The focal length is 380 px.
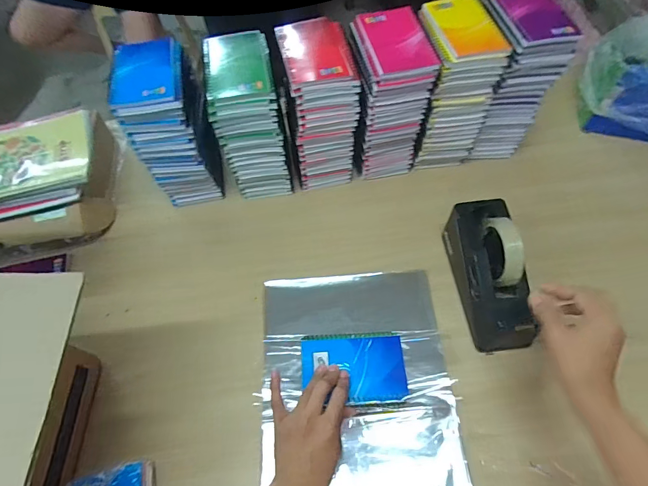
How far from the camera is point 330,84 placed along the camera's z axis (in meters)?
0.517

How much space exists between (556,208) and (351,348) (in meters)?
0.455

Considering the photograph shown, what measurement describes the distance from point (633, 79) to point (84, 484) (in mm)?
1013

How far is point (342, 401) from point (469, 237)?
0.290 metres

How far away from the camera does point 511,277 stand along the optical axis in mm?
514

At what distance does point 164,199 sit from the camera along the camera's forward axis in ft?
2.358

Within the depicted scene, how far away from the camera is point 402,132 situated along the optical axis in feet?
2.068

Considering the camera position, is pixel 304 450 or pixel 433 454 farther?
pixel 433 454

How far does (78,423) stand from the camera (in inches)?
19.91

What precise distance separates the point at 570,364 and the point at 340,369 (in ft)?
0.825

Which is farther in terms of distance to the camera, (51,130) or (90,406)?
(51,130)

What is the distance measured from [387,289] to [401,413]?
17.9 centimetres

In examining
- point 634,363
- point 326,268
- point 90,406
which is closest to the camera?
point 90,406

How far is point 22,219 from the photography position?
2.086ft

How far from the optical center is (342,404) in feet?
1.428

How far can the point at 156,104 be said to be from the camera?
516 mm

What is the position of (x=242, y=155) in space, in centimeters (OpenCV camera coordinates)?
(-12.8, -13.8, 59.7)

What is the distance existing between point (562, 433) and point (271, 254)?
0.579 m

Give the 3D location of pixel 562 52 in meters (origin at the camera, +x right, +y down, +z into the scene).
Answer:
(0.343, -0.274, 0.546)

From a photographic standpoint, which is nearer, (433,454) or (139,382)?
(433,454)

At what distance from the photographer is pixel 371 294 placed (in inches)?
23.43

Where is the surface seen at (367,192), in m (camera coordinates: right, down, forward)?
(0.101, -0.115, 0.876)

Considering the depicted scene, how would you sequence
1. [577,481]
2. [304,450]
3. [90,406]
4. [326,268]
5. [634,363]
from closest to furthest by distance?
[304,450], [577,481], [90,406], [634,363], [326,268]
